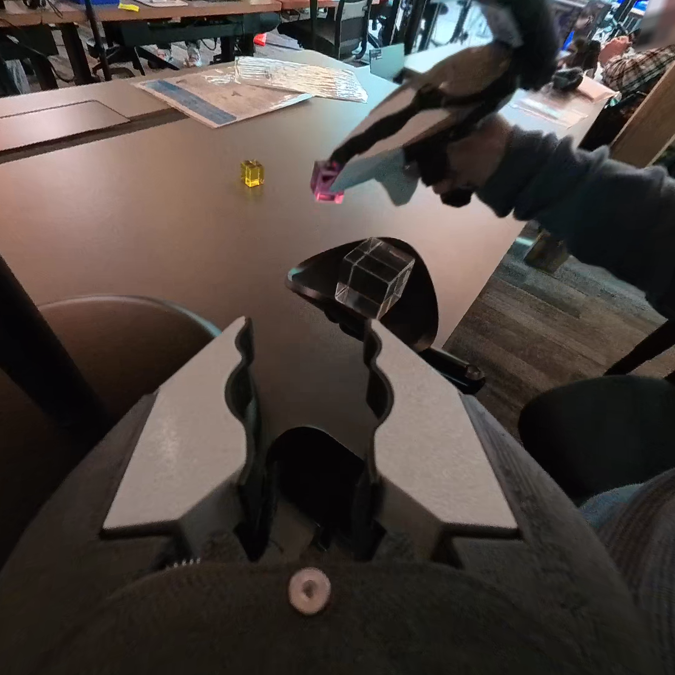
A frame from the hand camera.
Question: Which is more close to camera, the point at [161, 26] or the black pan at [422, 302]?
A) the point at [161, 26]
B) the black pan at [422, 302]
Answer: B)

Question: Which is more close to camera, the tan table at [126, 222] or the point at [43, 370]?
A) the tan table at [126, 222]
B) the point at [43, 370]
Answer: B)

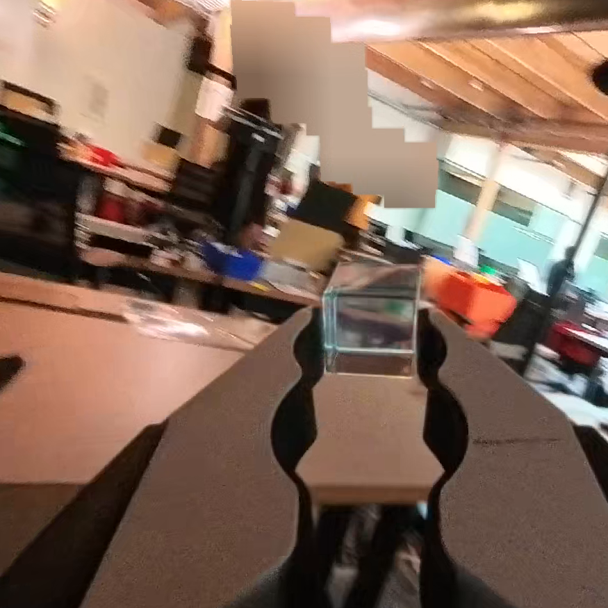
Question: Which is more close to camera, the orange bin at [473, 292] or the brown table at [81, 390]?
A) the orange bin
B) the brown table
Answer: B)

Question: Which is more close to camera, the point at [559, 414] or the point at [278, 560]?
A) the point at [278, 560]
B) the point at [559, 414]
Answer: A)

